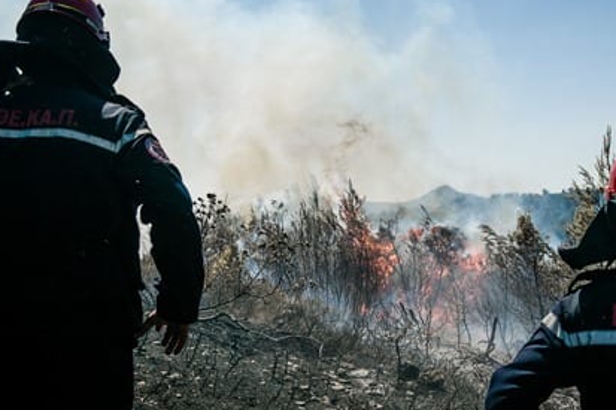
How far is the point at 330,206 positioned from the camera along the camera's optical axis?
10971 millimetres

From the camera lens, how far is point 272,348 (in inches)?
290

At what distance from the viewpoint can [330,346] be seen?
801 centimetres

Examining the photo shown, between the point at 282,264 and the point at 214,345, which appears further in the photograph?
the point at 282,264

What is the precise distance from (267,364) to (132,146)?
5.09 meters

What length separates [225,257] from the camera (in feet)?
31.3

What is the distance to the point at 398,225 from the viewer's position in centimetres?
1272

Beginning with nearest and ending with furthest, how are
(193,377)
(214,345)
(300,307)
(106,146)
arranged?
(106,146) < (193,377) < (214,345) < (300,307)

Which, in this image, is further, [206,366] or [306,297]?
[306,297]

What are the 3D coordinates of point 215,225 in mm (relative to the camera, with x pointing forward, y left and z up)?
(9948, 1549, -398)

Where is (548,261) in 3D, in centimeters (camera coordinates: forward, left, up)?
(913, -417, -99)

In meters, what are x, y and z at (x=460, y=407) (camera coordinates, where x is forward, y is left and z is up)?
(6.04, -1.74, -2.33)

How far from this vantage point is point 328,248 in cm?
1089

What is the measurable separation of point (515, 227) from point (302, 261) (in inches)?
161

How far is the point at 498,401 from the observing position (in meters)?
1.48

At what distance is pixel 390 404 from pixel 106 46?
4890mm

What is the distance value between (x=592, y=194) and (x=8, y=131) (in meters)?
5.89

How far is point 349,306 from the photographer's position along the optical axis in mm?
10433

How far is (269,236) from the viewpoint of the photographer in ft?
31.2

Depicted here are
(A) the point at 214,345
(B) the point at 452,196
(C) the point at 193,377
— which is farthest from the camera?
(B) the point at 452,196

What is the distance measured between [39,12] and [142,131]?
24.5 inches

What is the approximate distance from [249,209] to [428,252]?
14.9ft

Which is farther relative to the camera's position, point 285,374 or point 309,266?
point 309,266
